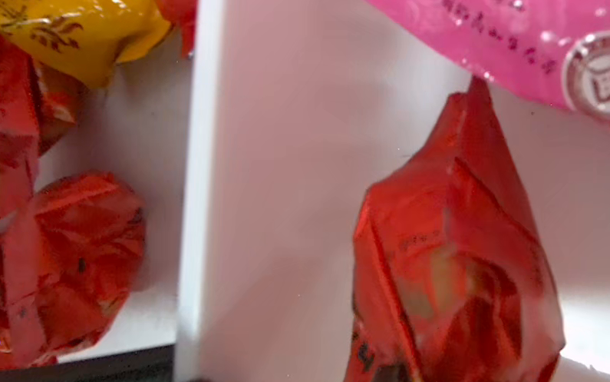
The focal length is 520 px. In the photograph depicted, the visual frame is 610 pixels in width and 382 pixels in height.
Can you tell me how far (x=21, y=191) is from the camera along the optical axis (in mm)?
217

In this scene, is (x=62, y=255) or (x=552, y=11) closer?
(x=552, y=11)

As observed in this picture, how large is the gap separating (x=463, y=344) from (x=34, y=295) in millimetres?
157

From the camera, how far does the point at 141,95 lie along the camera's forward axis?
214 mm

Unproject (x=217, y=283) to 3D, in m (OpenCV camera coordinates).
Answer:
(-0.016, 0.017, 0.122)

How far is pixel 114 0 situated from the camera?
6.82 inches

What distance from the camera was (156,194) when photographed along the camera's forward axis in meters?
0.22

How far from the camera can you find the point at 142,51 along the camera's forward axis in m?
0.18

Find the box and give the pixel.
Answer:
[291, 2]

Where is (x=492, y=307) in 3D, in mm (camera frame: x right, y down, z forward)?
(30, 18, 82)

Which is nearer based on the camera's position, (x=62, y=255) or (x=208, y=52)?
(x=208, y=52)

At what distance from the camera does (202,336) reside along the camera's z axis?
0.398 ft

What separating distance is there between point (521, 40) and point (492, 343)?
0.05 meters

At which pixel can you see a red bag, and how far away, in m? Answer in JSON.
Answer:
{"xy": [450, 265], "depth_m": 0.083}

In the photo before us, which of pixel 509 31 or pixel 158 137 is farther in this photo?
pixel 158 137

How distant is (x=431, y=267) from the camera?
0.09 metres

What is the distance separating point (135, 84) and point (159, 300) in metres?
0.08

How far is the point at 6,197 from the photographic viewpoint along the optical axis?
0.739 ft
